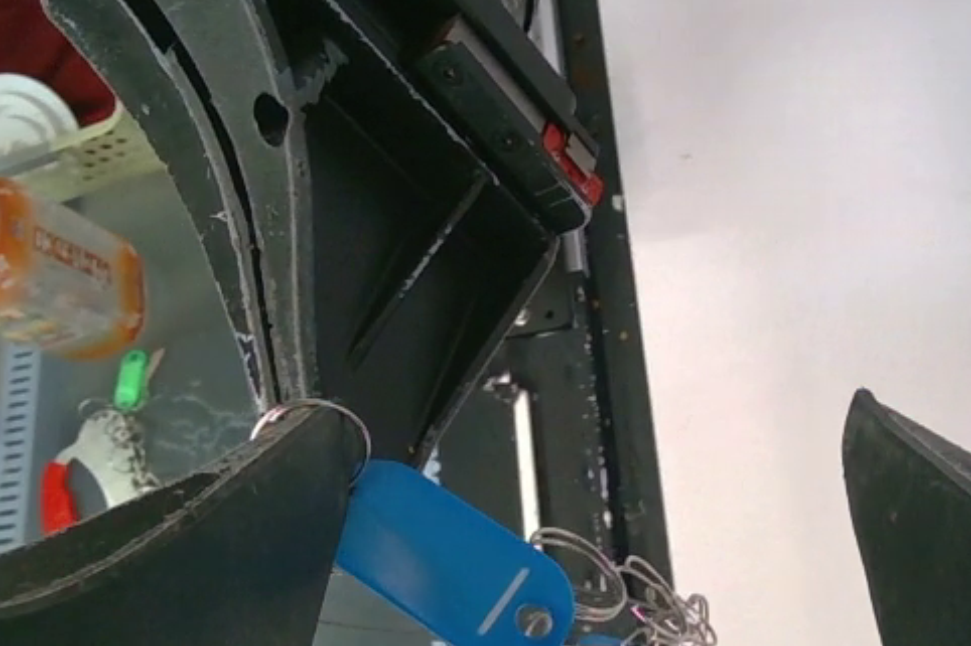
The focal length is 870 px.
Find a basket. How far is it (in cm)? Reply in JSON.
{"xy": [107, 155], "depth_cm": 70.6}
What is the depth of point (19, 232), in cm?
57.8
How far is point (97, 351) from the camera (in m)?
0.67
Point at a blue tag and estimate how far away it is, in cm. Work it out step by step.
Pixel: (428, 550)
Endpoints: (419, 622), (488, 518)
Size in pixels = √((488 − 419)² + (622 − 518)²) = 125 px
Actual size ≈ 2.1 cm
Distance = focal length × actual size / size in pixels = 870 × 2.1 / 125 = 14.6 cm
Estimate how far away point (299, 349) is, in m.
0.15
